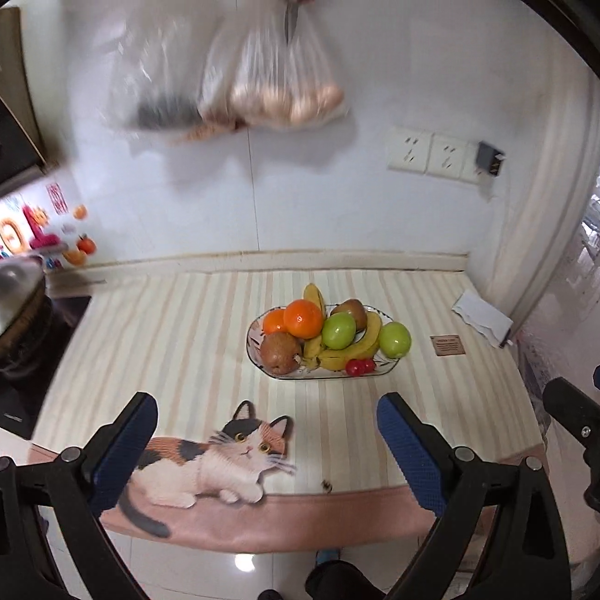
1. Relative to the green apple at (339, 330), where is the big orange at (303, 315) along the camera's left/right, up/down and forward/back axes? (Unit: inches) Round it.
left 2 inches / up 1 inch / back 0 inches
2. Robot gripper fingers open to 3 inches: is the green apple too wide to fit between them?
nope
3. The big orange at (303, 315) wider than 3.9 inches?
nope
